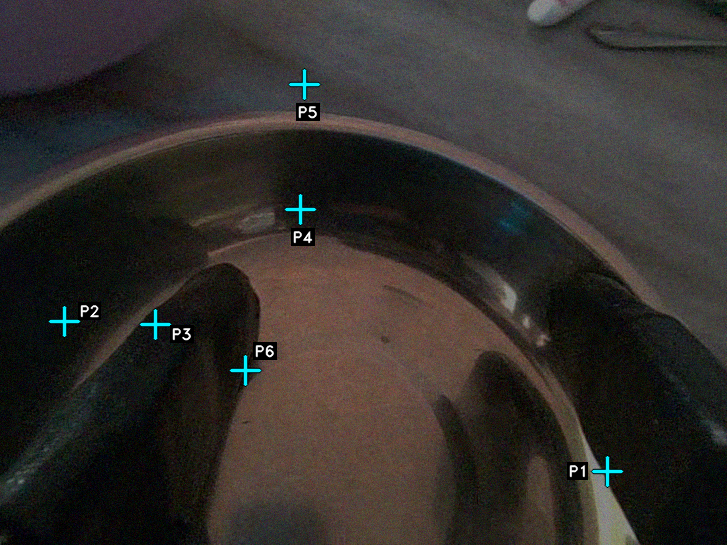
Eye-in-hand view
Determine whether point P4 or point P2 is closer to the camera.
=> point P2
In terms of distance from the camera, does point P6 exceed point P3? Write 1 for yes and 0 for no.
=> 1
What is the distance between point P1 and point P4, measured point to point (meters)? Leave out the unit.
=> 0.089
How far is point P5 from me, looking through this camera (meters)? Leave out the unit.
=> 0.152
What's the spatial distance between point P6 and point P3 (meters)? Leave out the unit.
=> 0.039
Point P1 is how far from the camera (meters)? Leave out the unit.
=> 0.080
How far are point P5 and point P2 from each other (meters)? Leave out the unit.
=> 0.102
